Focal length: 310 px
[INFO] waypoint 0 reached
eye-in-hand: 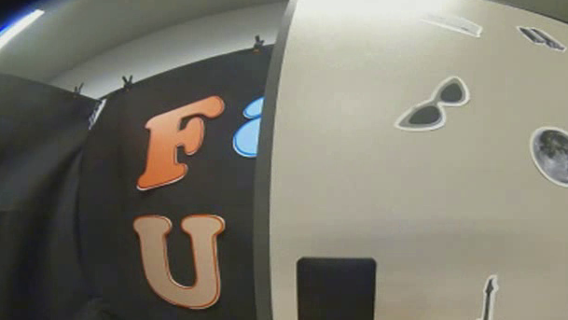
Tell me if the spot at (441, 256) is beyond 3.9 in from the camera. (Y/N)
Y.
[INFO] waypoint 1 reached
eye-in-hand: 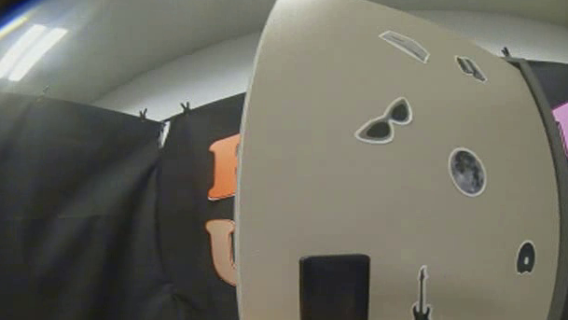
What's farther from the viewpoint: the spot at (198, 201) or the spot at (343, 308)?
The spot at (198, 201).
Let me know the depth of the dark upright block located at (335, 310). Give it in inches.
Around 4.1 in.
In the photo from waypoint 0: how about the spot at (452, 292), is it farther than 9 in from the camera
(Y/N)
N.
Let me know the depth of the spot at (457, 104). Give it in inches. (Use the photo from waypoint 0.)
Around 6.9 in.
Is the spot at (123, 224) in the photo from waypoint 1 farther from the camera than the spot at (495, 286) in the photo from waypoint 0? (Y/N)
Y.
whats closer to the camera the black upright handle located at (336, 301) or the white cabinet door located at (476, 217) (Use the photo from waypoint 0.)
The black upright handle.
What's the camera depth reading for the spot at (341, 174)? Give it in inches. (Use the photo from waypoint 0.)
Around 7.0 in.
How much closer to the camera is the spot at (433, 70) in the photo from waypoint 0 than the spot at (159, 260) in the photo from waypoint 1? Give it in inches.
42.0 in.
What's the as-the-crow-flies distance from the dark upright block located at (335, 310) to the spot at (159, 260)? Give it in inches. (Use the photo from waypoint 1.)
Around 53.8 in.
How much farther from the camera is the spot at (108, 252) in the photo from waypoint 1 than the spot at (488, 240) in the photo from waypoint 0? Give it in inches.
35.9 in.
